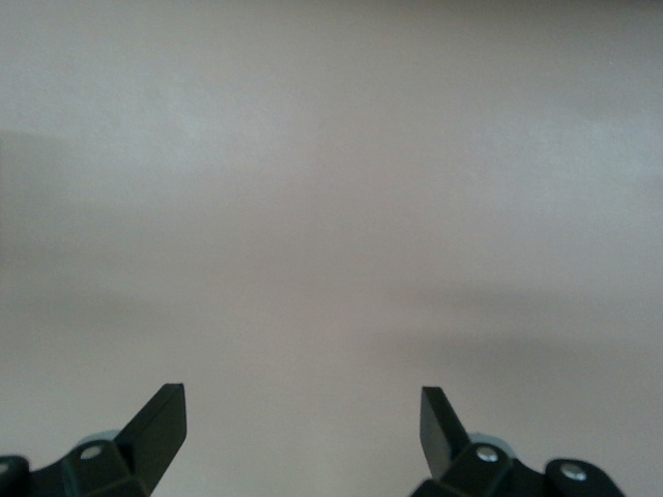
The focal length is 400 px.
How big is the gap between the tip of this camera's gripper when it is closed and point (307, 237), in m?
0.39

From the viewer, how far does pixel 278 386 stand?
0.58m

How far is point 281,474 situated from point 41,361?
0.39 metres

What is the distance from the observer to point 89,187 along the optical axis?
540 mm

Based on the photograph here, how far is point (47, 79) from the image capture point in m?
0.52

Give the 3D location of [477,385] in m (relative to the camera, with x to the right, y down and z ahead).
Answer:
(0.204, 0.194, 0.570)

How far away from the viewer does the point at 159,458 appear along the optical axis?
0.419 feet

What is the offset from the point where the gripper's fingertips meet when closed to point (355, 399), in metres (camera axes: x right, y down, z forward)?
(0.042, 0.155, 0.413)

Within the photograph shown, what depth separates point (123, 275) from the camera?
557mm

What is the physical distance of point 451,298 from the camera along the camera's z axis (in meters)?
0.55

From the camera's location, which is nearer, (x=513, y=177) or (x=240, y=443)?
(x=513, y=177)

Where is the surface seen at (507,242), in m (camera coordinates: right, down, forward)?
(0.233, -0.010, 0.538)

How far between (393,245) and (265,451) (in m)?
0.36

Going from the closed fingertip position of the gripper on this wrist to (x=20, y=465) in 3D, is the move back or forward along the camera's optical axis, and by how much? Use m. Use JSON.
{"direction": "back", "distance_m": 0.059}

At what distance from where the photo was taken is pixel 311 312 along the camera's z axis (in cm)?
55.9

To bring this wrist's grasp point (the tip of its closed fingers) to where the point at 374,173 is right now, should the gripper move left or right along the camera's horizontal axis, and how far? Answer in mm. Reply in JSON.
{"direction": "right", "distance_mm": 64}

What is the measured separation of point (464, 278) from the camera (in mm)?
547

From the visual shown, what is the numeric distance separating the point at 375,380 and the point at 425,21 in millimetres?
483

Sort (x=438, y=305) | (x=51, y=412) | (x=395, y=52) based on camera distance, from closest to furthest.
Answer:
1. (x=395, y=52)
2. (x=438, y=305)
3. (x=51, y=412)

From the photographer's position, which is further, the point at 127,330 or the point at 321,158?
the point at 127,330

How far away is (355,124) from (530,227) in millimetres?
270

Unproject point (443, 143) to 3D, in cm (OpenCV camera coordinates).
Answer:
(14.3, -13.9, 52.1)

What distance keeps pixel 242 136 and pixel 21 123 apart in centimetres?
29.8

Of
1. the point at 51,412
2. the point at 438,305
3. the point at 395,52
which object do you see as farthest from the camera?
the point at 51,412

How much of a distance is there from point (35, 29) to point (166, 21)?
6.69 inches

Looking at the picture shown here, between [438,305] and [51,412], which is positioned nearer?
[438,305]

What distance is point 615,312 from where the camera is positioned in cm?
54.9
